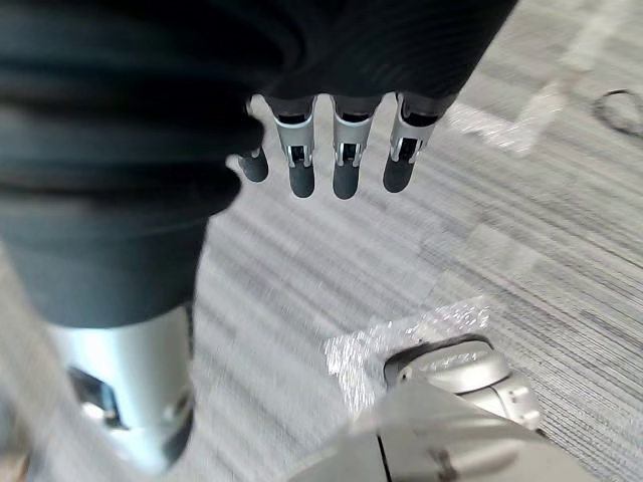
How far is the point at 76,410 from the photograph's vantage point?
0.619m

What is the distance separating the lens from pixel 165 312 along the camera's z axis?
0.079m

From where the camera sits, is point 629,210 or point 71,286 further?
point 629,210

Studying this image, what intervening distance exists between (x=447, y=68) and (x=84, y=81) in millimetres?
73

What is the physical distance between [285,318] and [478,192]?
0.412m

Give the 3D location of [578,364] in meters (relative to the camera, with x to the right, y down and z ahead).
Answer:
(0.397, 0.167, 0.452)

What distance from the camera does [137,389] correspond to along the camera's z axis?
0.083 metres

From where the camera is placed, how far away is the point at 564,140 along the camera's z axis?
1.662ft

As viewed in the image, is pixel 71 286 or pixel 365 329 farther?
pixel 365 329

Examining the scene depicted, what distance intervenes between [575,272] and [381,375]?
34.7cm

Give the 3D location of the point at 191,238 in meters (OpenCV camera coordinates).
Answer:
(-0.026, -0.003, 0.065)

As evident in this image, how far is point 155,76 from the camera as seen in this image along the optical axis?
0.047m

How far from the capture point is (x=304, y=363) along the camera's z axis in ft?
1.808

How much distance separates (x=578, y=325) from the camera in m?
0.459

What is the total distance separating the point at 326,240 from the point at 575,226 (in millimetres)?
409

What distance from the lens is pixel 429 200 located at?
543 mm

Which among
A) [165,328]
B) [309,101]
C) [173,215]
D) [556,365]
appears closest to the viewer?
[173,215]

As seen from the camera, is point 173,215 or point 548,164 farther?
point 548,164

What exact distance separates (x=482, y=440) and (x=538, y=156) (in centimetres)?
50.1

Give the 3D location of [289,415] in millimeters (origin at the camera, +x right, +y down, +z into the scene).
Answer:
(-42, 290, 540)

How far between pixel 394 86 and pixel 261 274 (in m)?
0.541

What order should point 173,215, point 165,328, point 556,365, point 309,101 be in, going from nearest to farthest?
point 173,215
point 165,328
point 309,101
point 556,365

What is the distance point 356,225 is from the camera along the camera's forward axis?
1.863ft
